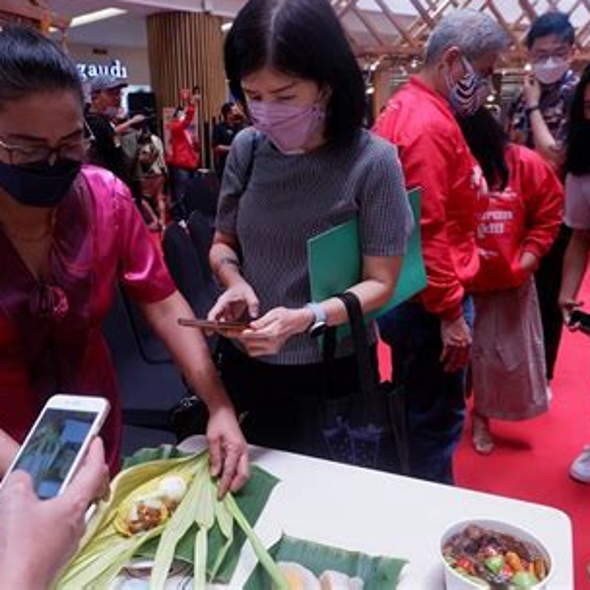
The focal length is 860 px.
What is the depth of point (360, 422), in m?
1.558
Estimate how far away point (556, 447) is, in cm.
292.6
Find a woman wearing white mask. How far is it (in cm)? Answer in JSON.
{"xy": [295, 204], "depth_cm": 163.8}
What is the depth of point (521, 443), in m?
2.961
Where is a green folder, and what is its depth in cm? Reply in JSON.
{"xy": [348, 261], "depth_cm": 163.9}
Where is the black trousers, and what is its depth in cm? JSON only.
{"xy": [552, 295], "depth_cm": 328.9}
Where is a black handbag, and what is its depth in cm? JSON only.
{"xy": [363, 408], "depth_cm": 155.3}
